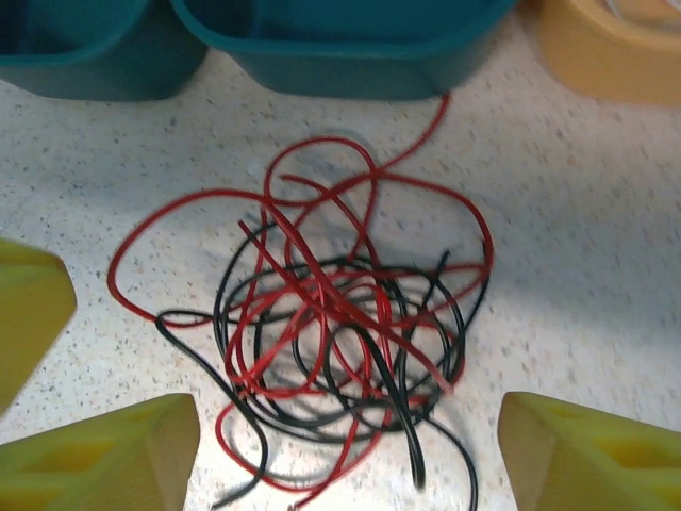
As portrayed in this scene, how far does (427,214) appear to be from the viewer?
8.64 inches

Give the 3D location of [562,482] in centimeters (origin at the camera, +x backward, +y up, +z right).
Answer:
(-6.8, -3.7, 3.6)

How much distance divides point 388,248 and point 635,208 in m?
0.121

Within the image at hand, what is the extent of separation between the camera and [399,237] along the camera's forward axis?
22.1 cm

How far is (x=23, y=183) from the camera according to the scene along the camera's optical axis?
0.902 feet

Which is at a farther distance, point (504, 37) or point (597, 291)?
point (504, 37)

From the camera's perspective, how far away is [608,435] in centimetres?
7.0

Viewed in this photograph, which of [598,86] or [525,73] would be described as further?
[525,73]

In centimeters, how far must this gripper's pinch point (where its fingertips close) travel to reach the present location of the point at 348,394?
12.2

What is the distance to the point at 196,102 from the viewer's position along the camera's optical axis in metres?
0.256

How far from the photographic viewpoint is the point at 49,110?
279 millimetres

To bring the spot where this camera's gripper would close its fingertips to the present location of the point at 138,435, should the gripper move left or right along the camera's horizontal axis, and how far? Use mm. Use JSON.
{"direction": "left", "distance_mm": 36}

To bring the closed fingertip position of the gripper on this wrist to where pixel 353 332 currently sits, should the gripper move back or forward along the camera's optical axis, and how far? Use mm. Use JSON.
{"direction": "forward", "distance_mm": 125}

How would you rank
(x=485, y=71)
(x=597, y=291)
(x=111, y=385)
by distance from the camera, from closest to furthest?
1. (x=597, y=291)
2. (x=485, y=71)
3. (x=111, y=385)

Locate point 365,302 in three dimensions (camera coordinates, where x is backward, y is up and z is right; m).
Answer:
(-0.215, -0.022, 0.012)

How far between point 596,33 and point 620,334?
13.2 cm

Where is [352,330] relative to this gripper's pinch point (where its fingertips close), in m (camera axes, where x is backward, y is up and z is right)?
(-0.125, -0.002, 0.004)

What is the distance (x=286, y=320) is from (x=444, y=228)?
0.320ft

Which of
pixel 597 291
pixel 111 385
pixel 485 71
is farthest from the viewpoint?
pixel 111 385

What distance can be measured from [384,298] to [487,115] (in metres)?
0.112

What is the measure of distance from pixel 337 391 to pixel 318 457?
0.039m

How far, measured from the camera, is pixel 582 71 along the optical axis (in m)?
0.187

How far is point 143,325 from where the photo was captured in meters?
0.244

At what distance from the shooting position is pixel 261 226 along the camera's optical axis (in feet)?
0.777

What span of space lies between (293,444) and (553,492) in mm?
170

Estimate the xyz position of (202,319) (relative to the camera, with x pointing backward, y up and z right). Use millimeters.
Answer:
(-237, -34, -79)

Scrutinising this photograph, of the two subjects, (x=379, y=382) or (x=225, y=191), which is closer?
(x=379, y=382)
